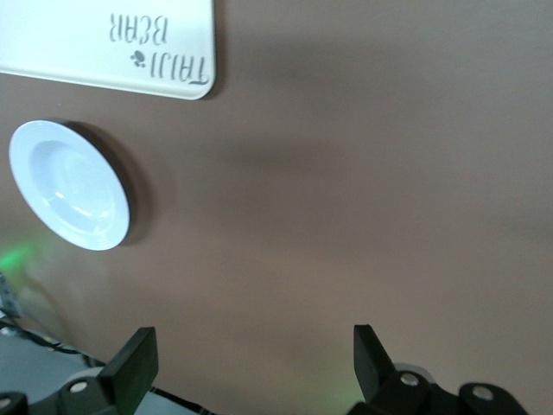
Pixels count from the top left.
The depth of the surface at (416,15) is 297 millimetres.
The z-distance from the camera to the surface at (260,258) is 493 millimetres.
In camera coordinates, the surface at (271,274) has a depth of 501 millimetres.
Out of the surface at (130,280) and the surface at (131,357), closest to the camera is the surface at (131,357).
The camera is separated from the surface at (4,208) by 654 millimetres.
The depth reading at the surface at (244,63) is 368 millimetres.
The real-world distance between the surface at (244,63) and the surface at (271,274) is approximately 292 millimetres.
